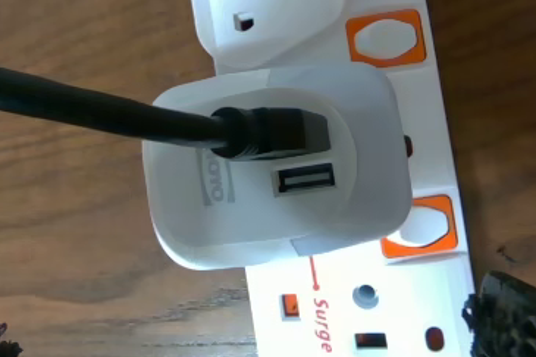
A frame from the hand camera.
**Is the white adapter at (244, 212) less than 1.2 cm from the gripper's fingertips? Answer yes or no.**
No

